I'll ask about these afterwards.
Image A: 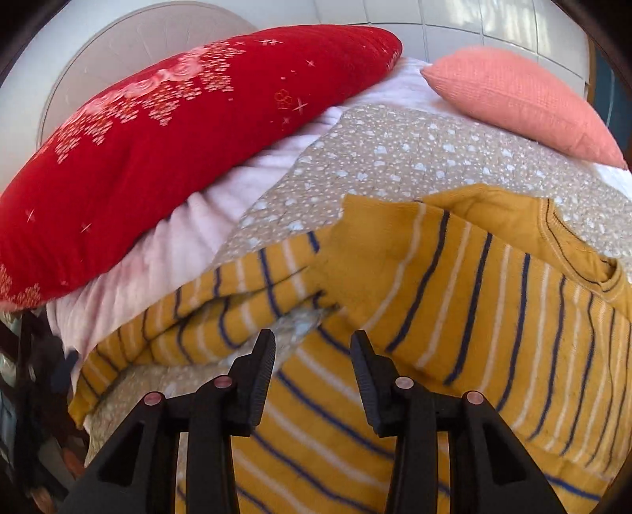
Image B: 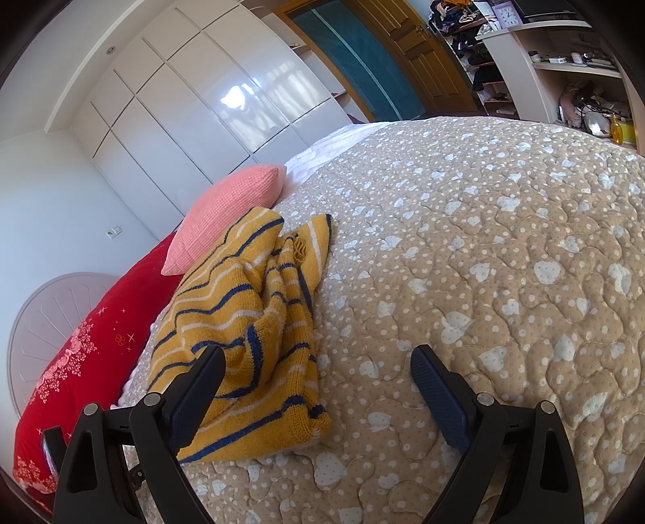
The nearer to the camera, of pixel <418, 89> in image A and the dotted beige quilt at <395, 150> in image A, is the dotted beige quilt at <395, 150> in image A.
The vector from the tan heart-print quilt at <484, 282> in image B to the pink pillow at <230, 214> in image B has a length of 54.4 centimetres.
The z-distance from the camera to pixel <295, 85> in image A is 27.4 centimetres.
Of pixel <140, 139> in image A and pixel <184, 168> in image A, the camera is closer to pixel <140, 139> in image A.
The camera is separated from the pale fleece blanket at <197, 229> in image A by 24.9 centimetres.
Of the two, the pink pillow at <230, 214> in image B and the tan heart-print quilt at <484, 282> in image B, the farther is the pink pillow.
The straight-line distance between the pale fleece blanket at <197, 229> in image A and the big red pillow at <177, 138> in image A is 11.5 centimetres.
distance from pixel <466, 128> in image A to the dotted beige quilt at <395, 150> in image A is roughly 13.6 centimetres
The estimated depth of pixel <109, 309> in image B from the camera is 51.9 centimetres.
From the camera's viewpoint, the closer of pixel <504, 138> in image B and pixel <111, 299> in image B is pixel <504, 138> in image B.
